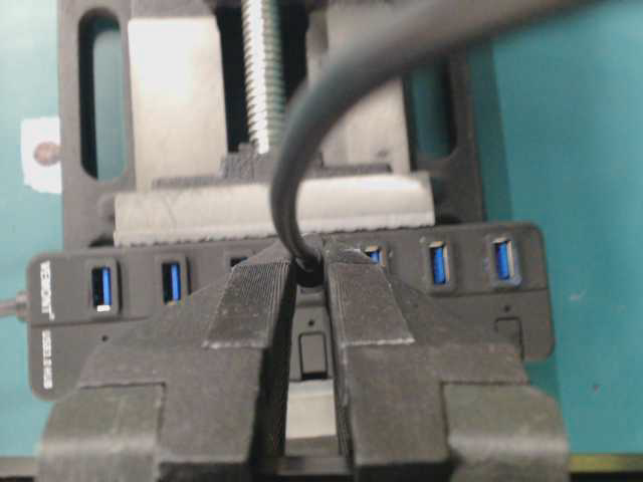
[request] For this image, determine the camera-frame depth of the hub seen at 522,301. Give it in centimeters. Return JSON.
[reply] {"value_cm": 21}
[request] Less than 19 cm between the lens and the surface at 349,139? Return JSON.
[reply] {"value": false}
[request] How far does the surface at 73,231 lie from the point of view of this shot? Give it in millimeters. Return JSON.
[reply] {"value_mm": 249}
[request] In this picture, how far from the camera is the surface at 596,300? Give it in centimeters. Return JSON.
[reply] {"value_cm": 26}
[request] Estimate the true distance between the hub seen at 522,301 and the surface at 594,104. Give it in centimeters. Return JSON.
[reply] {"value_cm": 12}
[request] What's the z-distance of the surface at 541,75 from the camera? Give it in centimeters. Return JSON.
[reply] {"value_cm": 27}
